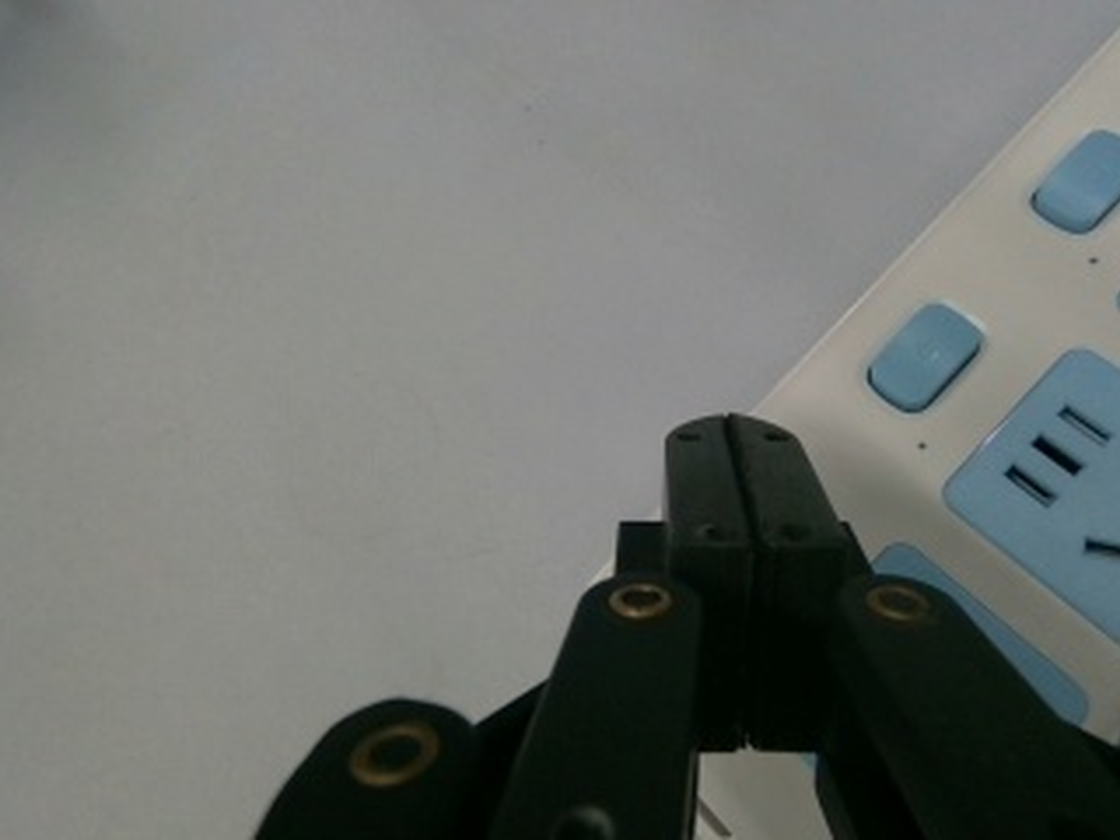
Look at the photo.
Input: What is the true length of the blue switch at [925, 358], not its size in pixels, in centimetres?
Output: About 1.9 centimetres
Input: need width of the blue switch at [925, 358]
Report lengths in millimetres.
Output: About 12 millimetres
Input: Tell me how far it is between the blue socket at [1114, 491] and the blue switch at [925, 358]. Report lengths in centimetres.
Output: About 3.3 centimetres
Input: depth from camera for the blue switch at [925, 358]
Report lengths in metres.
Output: About 0.121 metres
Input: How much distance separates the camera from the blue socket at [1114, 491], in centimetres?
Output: About 11.0 centimetres
